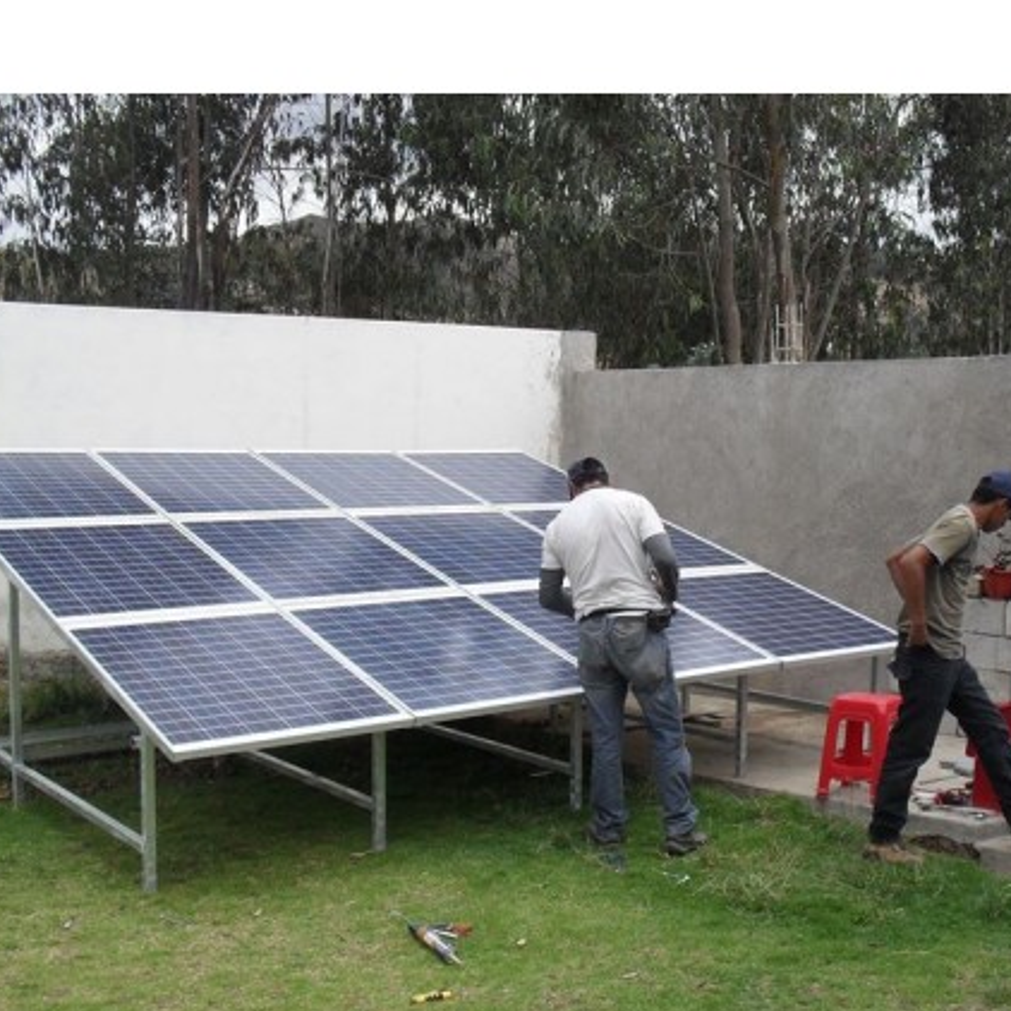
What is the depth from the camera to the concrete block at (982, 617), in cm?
974.2
